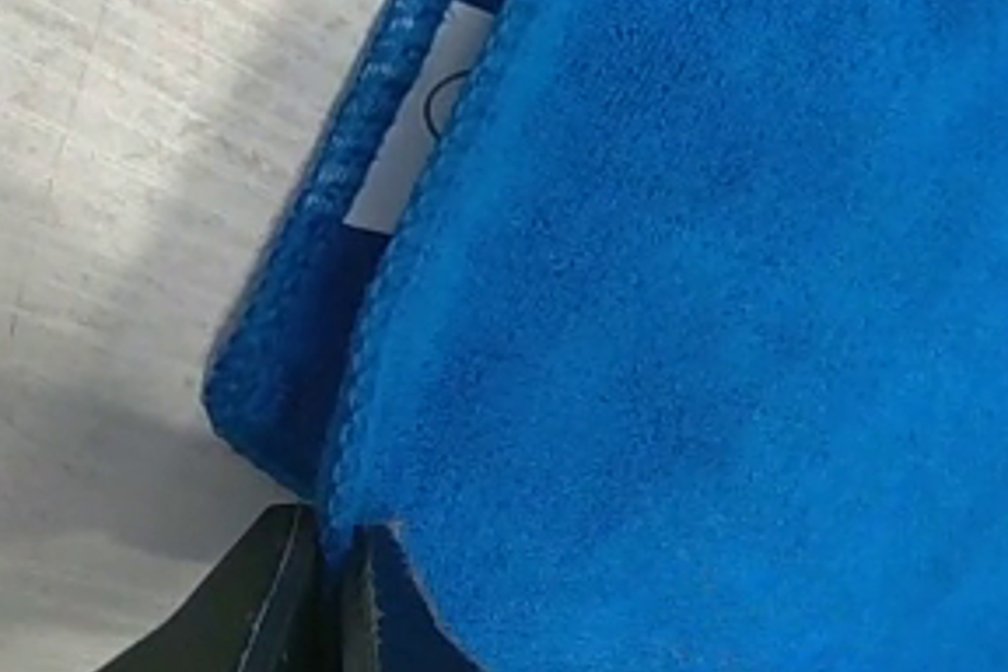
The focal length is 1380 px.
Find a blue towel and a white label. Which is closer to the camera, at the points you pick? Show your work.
Blue towel: at (929, 299), depth ≈ 19.4 cm
White label: at (456, 47), depth ≈ 13.9 cm
Compare the depths: 13.9 < 19.4
Answer: white label
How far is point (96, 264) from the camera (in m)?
0.134
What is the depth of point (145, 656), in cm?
10.0
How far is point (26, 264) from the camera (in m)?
0.130
